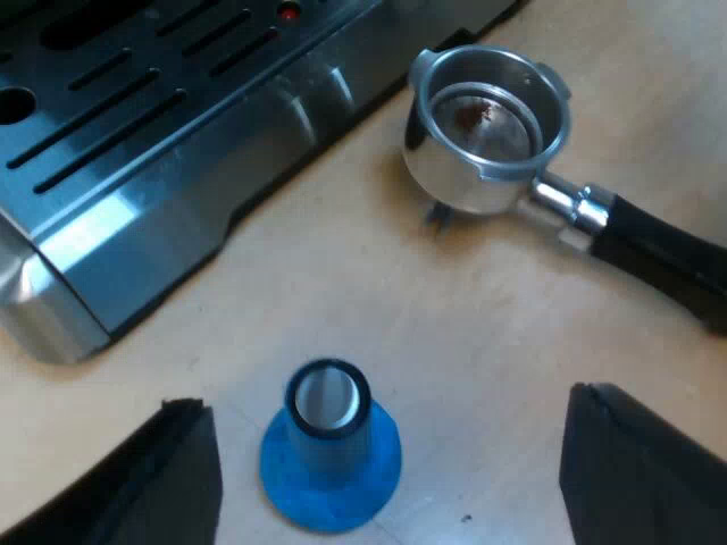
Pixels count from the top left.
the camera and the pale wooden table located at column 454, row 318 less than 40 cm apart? yes
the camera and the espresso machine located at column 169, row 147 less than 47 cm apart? yes
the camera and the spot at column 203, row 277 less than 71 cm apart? yes
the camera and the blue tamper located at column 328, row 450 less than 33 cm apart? yes
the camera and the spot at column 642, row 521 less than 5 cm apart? no
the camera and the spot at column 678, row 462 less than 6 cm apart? no
